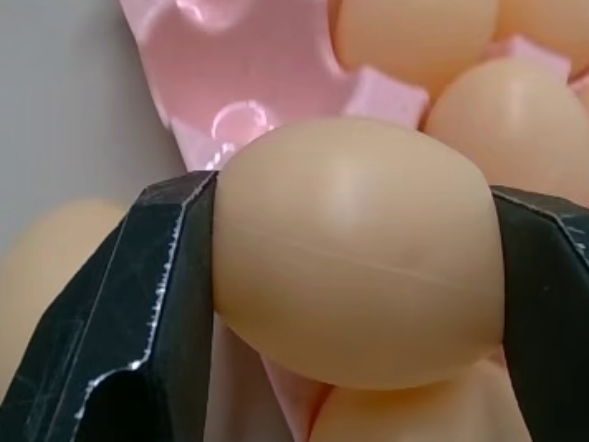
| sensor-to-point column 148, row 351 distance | 6.2 centimeters. |
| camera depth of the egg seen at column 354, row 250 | 8.2 centimeters. |
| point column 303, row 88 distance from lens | 15.6 centimeters. |
